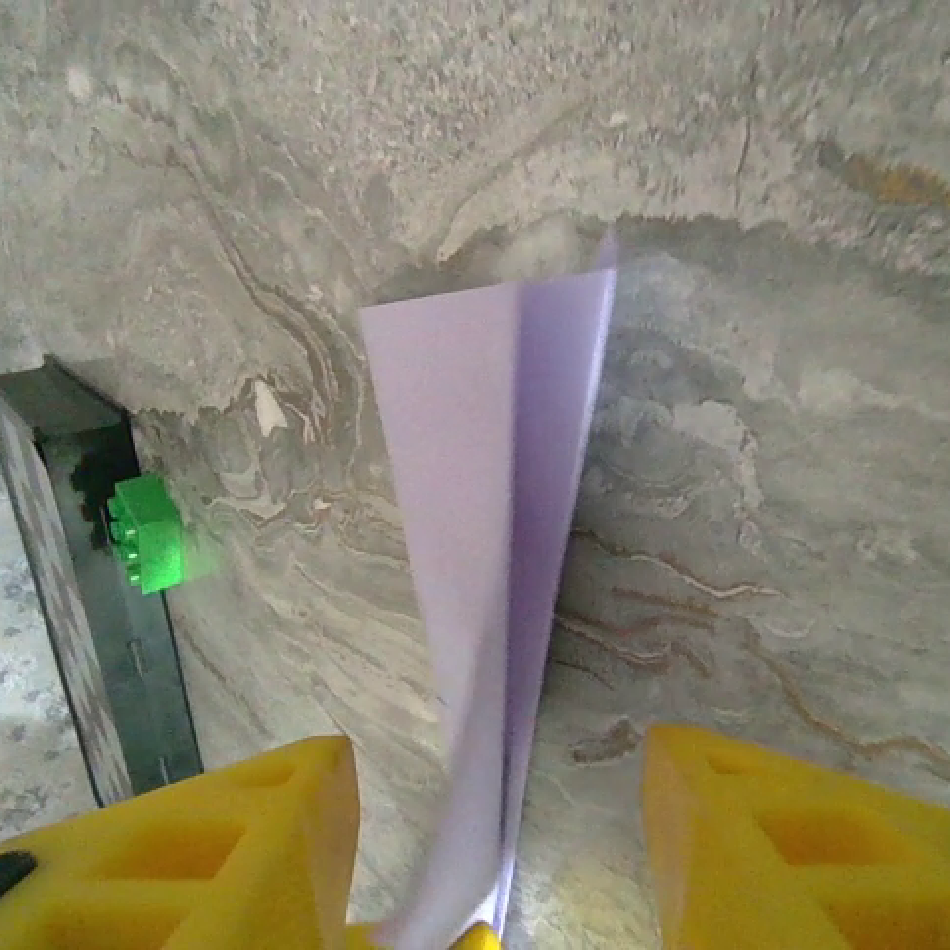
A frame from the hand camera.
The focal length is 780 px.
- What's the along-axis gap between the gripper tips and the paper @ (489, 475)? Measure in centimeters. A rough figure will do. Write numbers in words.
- Seven centimetres
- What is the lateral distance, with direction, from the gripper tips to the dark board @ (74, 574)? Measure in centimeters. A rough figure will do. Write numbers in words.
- Left by twenty-one centimetres
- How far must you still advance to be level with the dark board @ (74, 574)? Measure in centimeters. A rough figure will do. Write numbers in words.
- Twenty-six centimetres
